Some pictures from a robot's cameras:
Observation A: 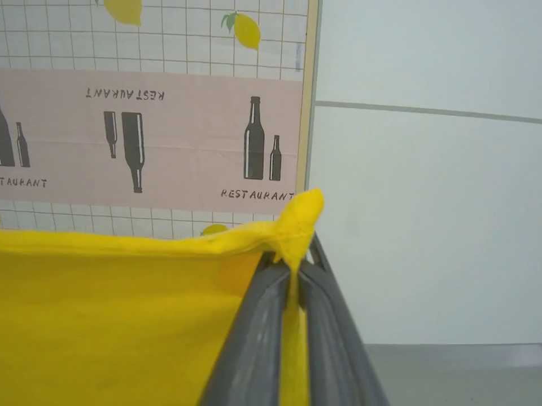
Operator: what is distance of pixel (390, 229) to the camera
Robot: Along the camera's viewing axis, pixel (390, 229) is 85.9 cm out.
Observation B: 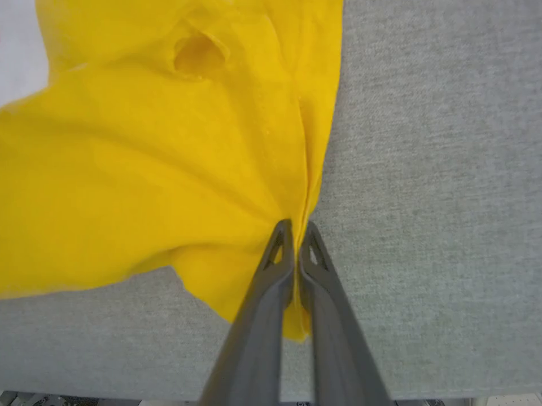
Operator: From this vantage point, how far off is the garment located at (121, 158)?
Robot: The camera is separated from the garment located at (121, 158) by 12.2 cm.
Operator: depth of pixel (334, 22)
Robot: Seen from the camera, pixel (334, 22) lies at a depth of 9.7 cm.
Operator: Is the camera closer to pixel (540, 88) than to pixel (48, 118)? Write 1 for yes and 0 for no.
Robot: 1
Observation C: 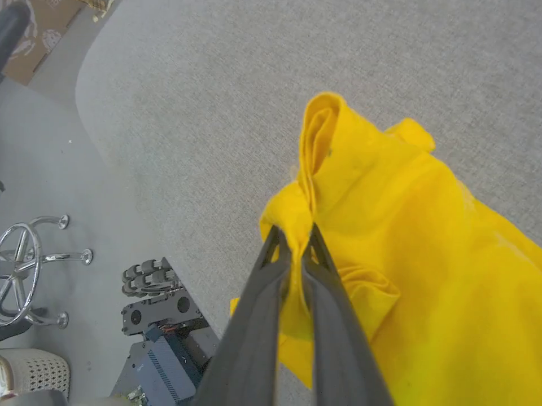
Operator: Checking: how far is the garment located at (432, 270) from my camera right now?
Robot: Looking through the camera, the garment located at (432, 270) is about 12.8 cm away.
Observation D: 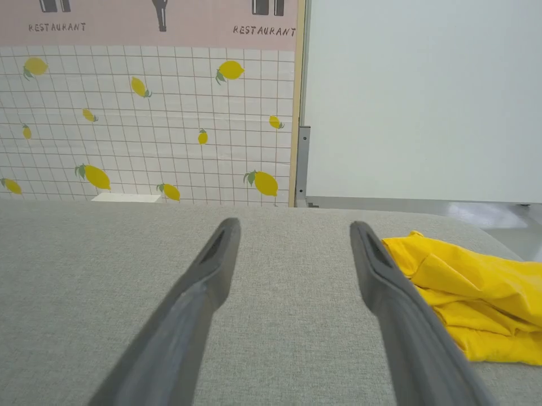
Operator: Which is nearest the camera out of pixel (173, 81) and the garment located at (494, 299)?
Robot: Looking at pixel (173, 81) and the garment located at (494, 299), what sits nearer the lens is the garment located at (494, 299).
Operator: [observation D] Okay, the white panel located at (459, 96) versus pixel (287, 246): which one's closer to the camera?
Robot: Between the white panel located at (459, 96) and pixel (287, 246), the lens is nearest to pixel (287, 246).
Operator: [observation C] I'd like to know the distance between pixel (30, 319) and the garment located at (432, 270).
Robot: The vector from pixel (30, 319) to the garment located at (432, 270) has a length of 151.7 cm.
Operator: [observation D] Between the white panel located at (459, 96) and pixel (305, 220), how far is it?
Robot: Pixel (305, 220) and the white panel located at (459, 96) sit about 93.7 cm from each other.
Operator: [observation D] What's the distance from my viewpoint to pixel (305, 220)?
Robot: The camera's distance to pixel (305, 220) comes out to 42.6 cm.
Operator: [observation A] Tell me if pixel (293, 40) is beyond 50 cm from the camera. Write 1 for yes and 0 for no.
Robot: 1
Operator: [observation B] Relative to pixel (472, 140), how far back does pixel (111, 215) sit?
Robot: The range offset of pixel (111, 215) beyond pixel (472, 140) is 3.7 cm.
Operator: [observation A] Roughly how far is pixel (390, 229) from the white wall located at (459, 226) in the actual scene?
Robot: The segment joining pixel (390, 229) and the white wall located at (459, 226) has a length of 22.2 cm.
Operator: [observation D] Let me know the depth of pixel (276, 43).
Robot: Relative to the camera, pixel (276, 43) sits at a depth of 78.4 cm.
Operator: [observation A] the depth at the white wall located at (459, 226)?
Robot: The camera depth at the white wall located at (459, 226) is 85.0 cm.
